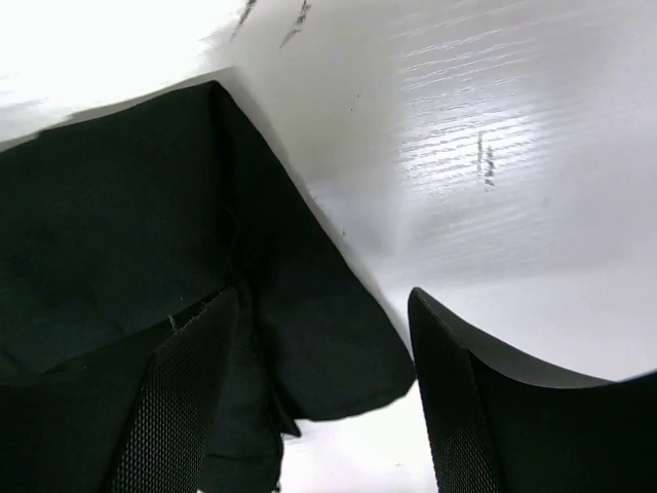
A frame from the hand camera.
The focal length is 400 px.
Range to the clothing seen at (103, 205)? It's 13.2 cm away.
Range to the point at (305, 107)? It's 12.6 cm away.
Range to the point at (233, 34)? It's 11.2 cm away.
